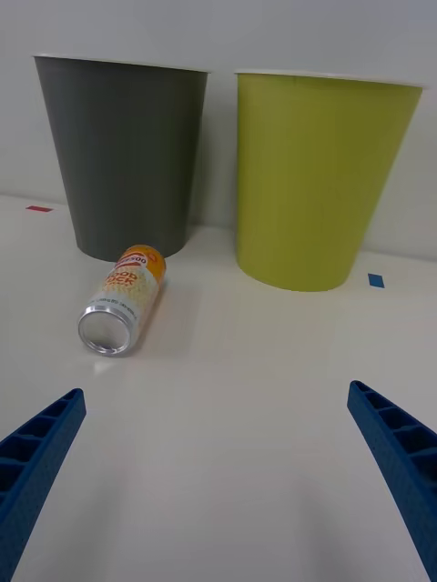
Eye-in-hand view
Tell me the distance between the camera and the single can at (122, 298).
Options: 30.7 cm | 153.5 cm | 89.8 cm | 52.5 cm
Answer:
30.7 cm
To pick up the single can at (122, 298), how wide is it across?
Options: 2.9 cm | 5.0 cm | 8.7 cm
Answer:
5.0 cm
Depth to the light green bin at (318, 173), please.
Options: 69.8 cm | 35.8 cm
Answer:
35.8 cm
